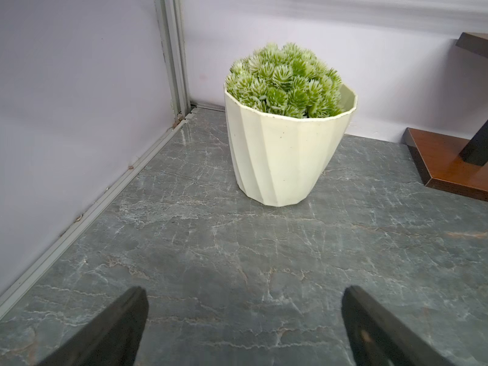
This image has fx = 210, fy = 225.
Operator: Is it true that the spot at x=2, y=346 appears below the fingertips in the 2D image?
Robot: Yes.
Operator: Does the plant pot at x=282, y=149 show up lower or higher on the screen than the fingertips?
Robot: Higher.
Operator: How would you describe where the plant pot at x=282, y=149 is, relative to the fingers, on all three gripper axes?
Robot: Right by 0.038 metres, up by 0.028 metres, forward by 0.116 metres.
